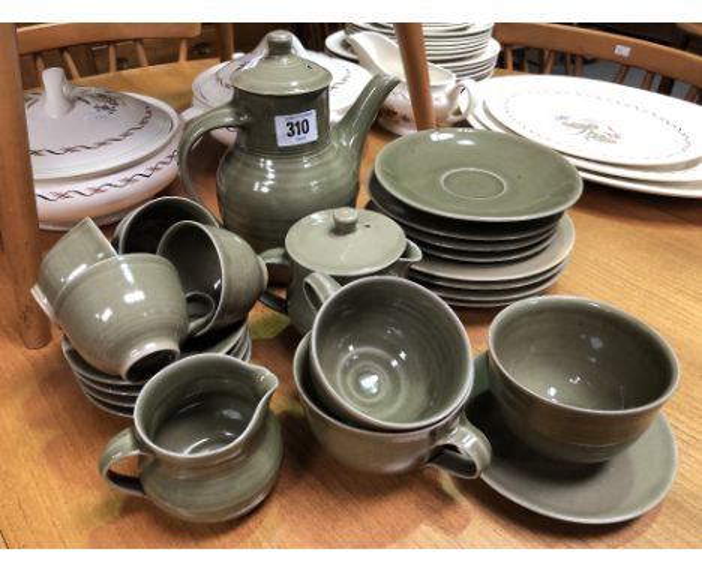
### hey which is further back, the green saucer near x=477, y=176 or the point at x=264, y=78
the green saucer near x=477, y=176

### Find the depth of the celadon coffee pot near x=284, y=144. Use m. Roughly is fine.
around 0.84 m

### From the camera, how far is the point at x=290, y=87 (m)? Roughly is fine.
around 0.81 m

### I'd like the distance from the camera to the white plate near x=338, y=89. Use m. Roughly is fine.
around 1.04 m

### how far between the white plate near x=338, y=89 and the green saucer near x=477, y=176
Use m. Roughly is fine.
around 0.19 m

